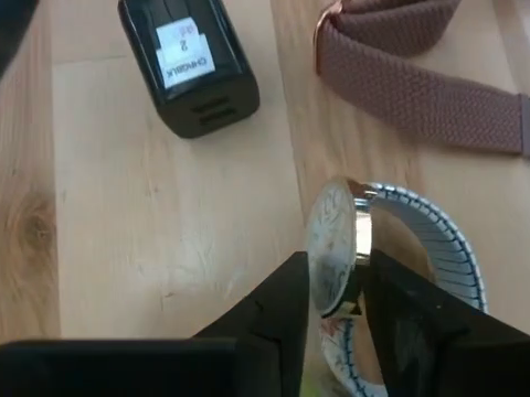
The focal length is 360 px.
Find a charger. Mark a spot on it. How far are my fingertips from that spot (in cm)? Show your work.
Where the fingertips would meet: at (339, 264), depth: about 11.0 cm
Charger: at (187, 49), depth: about 10.2 cm
Ahead = object depth - fingertip depth = 10.2 - 11.0 = -0.8 cm
Right of the fingertips: about -4.4 cm
Down from the fingertips: about -6.3 cm
Total distance = sqrt(ahead^2 + right^2 + down^2) = sqrt((-0.8)^2 + (-4.4)^2 + (-6.3)^2) = 7.7 cm
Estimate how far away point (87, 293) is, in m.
0.122
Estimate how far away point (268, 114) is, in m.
0.134
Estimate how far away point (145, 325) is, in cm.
12.0
